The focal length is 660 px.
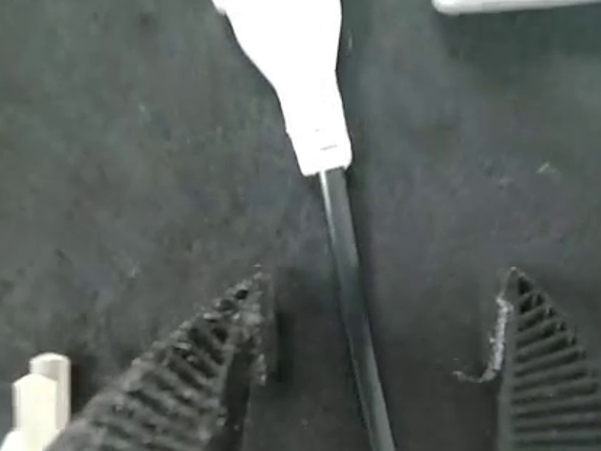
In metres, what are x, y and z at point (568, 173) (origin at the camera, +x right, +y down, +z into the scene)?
(0.051, -0.010, 0.124)

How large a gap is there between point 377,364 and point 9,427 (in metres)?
0.072

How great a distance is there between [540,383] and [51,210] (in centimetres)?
9.3

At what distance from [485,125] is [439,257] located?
2.7cm

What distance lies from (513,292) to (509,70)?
0.042 metres

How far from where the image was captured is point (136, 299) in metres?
0.129

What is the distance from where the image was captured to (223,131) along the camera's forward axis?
0.126 metres

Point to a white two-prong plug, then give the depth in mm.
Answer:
(278, 2), 116 mm

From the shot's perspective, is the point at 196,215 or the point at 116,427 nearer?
the point at 116,427

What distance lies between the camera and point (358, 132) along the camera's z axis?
0.125 metres

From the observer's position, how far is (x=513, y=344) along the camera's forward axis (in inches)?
4.05

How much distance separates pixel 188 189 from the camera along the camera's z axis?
0.418 feet

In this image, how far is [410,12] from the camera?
4.86 inches

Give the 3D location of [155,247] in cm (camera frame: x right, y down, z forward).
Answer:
(-2.8, 0.4, 12.8)

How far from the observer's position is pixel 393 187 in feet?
0.412

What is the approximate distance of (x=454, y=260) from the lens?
126 millimetres

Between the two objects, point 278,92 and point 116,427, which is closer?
point 116,427
